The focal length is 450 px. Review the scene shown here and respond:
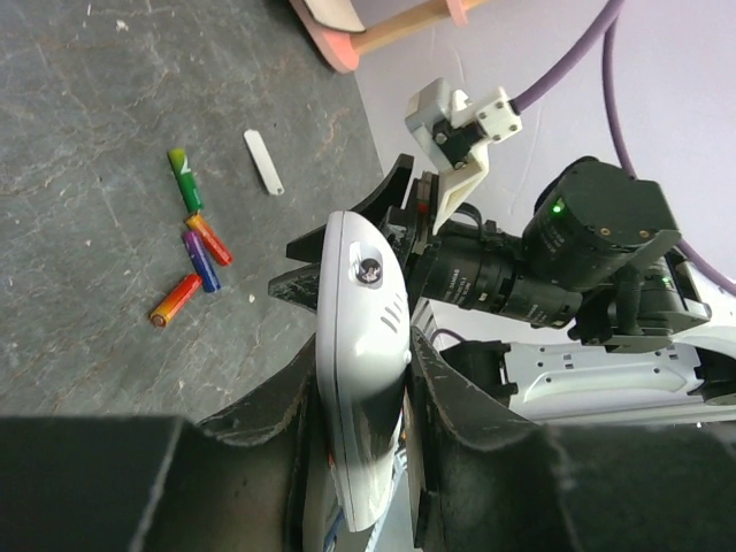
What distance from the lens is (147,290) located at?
26.4 centimetres

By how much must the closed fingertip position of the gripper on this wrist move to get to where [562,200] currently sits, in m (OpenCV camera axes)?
(0.100, -0.059, 0.085)

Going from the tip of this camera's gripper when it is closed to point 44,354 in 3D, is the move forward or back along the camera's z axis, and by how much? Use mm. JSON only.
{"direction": "forward", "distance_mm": 54}

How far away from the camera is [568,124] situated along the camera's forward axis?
2.336 feet

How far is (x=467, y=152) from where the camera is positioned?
0.770ft

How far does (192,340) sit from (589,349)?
0.404 metres

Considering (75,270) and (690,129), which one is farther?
(690,129)

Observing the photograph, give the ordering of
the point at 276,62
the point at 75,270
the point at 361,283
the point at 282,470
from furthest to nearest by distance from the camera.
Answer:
the point at 276,62
the point at 75,270
the point at 361,283
the point at 282,470

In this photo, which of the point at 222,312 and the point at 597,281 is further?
the point at 222,312

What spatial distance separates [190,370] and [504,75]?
0.661 m

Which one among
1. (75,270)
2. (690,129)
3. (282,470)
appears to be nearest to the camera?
(282,470)

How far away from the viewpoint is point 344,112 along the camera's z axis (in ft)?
2.161

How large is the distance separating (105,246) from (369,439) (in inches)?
8.26

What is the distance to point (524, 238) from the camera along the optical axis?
0.914ft

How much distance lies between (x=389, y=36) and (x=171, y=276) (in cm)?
52.1

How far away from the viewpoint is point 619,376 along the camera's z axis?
473mm

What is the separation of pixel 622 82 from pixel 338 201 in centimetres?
47.9

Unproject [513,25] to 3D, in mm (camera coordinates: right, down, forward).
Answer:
(214, -390, 693)

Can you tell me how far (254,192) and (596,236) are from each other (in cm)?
27.7

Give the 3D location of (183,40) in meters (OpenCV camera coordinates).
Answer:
(-0.148, -0.182, 0.345)

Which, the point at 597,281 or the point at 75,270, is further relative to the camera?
the point at 597,281

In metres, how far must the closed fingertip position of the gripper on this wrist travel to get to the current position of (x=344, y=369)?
0.061

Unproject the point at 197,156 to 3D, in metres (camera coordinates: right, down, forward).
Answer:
(-0.131, -0.089, 0.331)

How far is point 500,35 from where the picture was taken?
0.701 meters

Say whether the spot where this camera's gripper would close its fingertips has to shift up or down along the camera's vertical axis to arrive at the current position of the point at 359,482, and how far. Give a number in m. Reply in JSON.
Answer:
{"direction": "down", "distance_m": 0.031}

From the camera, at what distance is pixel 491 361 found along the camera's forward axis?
1.646 ft

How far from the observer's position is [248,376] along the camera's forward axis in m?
0.332
